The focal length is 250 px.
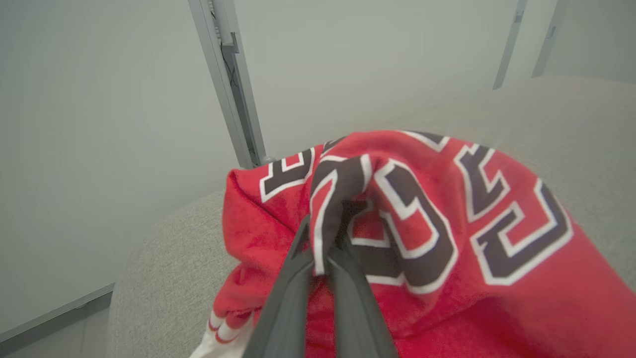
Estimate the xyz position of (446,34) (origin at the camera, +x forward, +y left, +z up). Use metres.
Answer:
(0.681, -0.364, 0.474)

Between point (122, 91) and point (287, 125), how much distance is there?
1.042ft

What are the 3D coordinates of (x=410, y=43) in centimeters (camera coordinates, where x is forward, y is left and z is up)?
(63.8, -24.2, 41.5)

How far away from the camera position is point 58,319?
0.549 metres

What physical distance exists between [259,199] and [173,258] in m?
0.156

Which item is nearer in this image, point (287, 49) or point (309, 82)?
point (287, 49)

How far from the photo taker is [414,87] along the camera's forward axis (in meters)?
0.728

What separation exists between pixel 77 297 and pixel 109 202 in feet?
0.827

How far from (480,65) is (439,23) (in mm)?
292

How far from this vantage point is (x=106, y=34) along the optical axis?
1.141ft

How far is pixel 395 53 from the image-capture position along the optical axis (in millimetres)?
633

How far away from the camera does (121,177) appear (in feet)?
1.488

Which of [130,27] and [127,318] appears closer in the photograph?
[127,318]

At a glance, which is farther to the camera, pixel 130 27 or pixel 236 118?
pixel 236 118

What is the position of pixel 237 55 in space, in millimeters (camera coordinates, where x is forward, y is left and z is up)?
(460, 156, 275)

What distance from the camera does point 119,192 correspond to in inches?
18.23

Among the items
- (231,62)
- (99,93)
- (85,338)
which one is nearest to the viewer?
(99,93)

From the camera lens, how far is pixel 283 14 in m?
0.462

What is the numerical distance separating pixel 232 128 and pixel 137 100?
17.0cm

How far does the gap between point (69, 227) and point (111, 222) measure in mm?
66

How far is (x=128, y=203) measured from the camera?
0.482 meters

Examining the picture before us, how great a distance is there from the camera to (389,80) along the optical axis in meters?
0.671

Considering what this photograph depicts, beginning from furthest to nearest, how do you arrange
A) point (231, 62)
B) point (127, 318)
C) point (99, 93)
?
1. point (231, 62)
2. point (99, 93)
3. point (127, 318)
